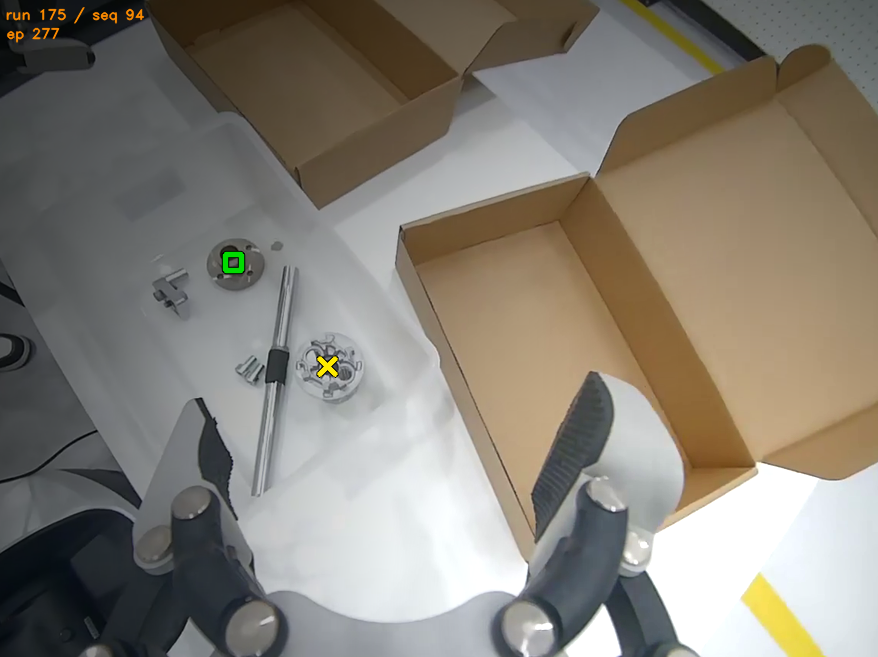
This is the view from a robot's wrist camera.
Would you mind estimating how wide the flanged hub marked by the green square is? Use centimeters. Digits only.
5
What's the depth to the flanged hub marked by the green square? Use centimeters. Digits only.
36
